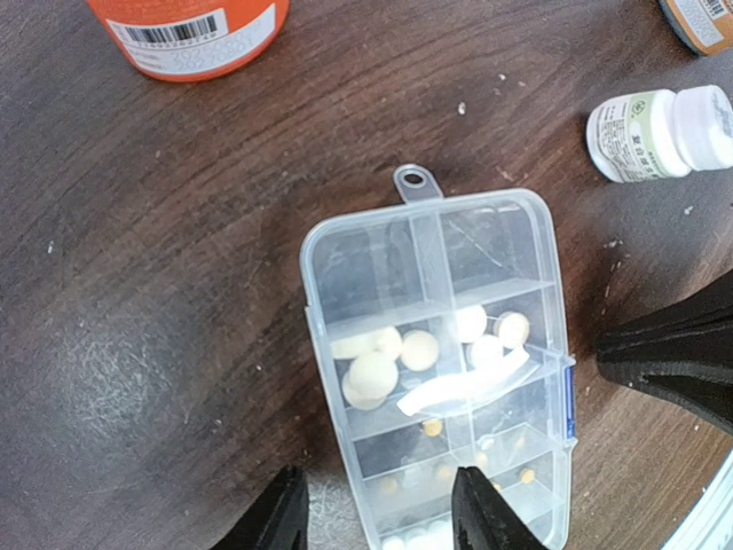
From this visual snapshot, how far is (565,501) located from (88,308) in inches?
6.10

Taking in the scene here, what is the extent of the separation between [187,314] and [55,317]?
4.4 centimetres

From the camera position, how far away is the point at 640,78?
0.418ft

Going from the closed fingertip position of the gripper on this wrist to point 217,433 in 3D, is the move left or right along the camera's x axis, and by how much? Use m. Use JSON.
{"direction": "left", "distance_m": 0.047}

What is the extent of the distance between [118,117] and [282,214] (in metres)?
0.06

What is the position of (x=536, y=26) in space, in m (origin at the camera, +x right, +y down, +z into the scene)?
(0.060, -0.098, 0.114)

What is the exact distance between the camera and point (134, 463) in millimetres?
92

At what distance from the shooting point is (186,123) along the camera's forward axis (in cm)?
9.1

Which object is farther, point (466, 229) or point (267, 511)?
point (466, 229)

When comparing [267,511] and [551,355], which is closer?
[267,511]

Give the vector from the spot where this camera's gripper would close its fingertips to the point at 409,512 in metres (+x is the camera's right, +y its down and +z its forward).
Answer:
(0.008, 0.012, 0.005)

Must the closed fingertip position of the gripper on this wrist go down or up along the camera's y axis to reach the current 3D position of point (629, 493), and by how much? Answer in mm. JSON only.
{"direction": "down", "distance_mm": 47}

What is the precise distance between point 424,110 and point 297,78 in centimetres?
3.8

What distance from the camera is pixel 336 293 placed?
0.10 meters

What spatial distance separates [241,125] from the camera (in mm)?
95

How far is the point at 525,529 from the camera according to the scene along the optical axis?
5.9 cm

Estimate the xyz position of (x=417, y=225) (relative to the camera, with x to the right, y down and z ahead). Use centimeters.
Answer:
(1.0, -1.5, 9.2)

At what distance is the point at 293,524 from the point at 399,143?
0.10 meters

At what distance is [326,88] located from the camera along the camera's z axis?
99 mm

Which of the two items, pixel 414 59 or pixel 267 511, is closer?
pixel 267 511

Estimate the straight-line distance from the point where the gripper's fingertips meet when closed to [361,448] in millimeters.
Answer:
12

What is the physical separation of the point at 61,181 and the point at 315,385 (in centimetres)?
9.7

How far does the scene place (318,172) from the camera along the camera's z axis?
100mm

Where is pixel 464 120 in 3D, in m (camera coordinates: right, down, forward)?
(0.027, -0.051, 0.109)

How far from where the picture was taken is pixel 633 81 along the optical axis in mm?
126
